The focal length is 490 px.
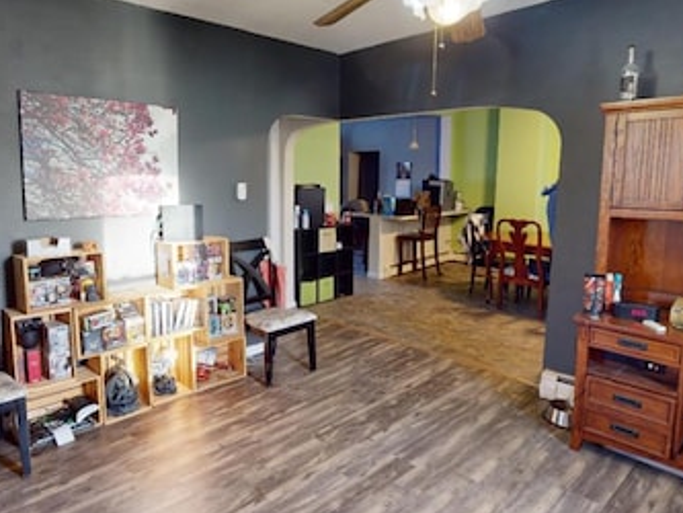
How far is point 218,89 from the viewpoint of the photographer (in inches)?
145

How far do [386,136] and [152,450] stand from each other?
7564 mm

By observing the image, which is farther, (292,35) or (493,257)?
(493,257)

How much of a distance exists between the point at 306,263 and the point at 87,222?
2906mm

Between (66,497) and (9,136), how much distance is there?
2.02 m

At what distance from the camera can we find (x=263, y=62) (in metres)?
3.99

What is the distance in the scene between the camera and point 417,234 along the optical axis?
746 cm

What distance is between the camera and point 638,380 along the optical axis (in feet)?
9.12

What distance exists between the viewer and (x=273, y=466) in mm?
2613

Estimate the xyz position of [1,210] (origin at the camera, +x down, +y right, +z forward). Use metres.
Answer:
(-0.28, -2.04, 2.67)

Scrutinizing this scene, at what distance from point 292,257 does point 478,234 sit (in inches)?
98.1

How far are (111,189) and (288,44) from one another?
6.78 ft

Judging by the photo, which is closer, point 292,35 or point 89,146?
point 89,146

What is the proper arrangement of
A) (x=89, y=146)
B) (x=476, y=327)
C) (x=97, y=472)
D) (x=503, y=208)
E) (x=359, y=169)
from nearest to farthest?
(x=97, y=472), (x=89, y=146), (x=476, y=327), (x=503, y=208), (x=359, y=169)

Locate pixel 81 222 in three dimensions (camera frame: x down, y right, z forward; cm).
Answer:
(-22, -172, 300)

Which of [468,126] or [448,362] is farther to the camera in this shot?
[468,126]

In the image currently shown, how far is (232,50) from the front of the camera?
147 inches

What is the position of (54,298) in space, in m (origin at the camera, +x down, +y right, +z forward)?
(0.25, -1.73, 2.74)

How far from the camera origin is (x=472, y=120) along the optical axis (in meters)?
8.62

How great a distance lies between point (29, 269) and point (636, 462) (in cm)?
354

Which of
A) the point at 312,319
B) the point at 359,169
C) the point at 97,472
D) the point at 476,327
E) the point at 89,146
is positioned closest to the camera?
the point at 97,472

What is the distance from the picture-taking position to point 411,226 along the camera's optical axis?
300 inches

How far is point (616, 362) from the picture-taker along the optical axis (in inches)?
118
